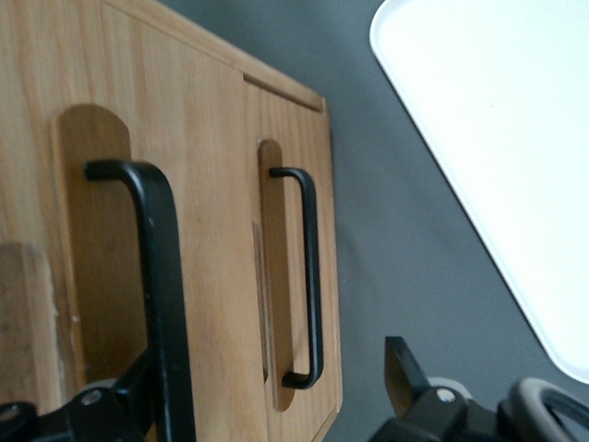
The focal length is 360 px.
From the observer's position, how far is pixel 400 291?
364mm

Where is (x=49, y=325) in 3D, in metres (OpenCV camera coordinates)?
(-0.089, 0.037, 0.125)

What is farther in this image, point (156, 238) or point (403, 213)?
point (403, 213)

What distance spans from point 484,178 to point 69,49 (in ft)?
1.03

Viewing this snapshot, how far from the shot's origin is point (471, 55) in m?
0.31

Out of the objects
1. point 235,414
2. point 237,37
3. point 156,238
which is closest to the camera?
point 156,238

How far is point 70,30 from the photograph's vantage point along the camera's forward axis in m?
0.13

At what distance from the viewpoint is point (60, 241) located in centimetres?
12.9

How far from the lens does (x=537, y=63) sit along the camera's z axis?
0.29m

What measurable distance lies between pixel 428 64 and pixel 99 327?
1.089 ft

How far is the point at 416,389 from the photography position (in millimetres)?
104

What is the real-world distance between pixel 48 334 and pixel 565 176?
1.178ft

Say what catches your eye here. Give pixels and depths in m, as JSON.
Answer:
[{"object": "thin black bar handle", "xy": [155, 268], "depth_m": 0.120}, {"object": "cream tray", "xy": [497, 139], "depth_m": 0.309}]

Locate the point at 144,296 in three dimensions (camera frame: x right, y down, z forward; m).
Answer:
(-0.052, 0.026, 0.120)

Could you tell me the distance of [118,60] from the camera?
15.2cm

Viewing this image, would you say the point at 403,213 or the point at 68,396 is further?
the point at 403,213

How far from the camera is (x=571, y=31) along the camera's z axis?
28.0cm
